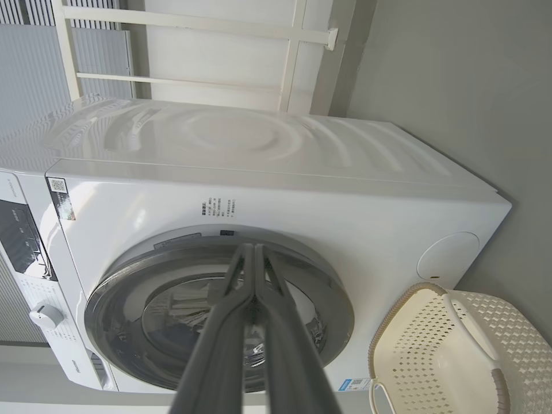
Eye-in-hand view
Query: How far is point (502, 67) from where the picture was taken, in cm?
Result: Around 49.2 centimetres.
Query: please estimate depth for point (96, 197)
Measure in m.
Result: It's about 0.348 metres away.
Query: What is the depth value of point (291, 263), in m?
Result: About 0.388 metres.
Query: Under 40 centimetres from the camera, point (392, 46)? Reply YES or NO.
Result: NO
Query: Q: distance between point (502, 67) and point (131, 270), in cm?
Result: About 67.3 centimetres.
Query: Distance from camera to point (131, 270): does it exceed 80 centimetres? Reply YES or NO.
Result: NO
